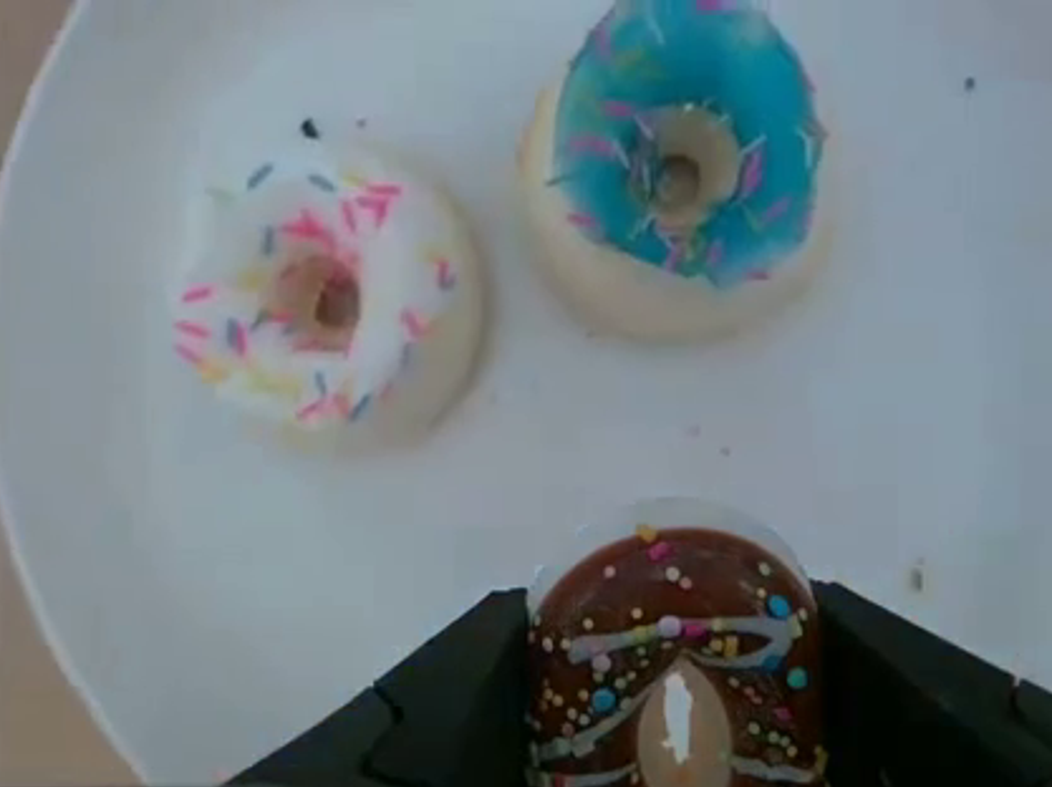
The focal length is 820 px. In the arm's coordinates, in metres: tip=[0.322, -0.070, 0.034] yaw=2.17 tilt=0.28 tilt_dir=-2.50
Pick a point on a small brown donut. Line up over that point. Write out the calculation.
Small brown donut: pixel (679, 614)
Going straight down, the gripper lands at: (657, 605)
Offset right in the picture ~ 0.001 m
Offset up in the picture ~ 0.005 m
Picture right, in the arm's axes = (cos(yaw), sin(yaw)) = (cos(2.17), sin(2.17)) = (-0.564, 0.826)
Picture up, in the arm's axes = (-sin(yaw), cos(yaw)) = (-0.826, -0.564)
Move = offset right * picture right + offset up * picture up = 0.001 * (-0.564, 0.826) + 0.005 * (-0.826, -0.564) = (-0.005, -0.002) m
Target = tip + move = (0.322, -0.070) + (-0.005, -0.002) = (0.317, -0.072) m
Distance to move = sqrt((-0.005)**2 + (-0.002)**2) = 0.005 m
Lined up before the move (within 0.02 m)? 0.005 < 0.02, so yes
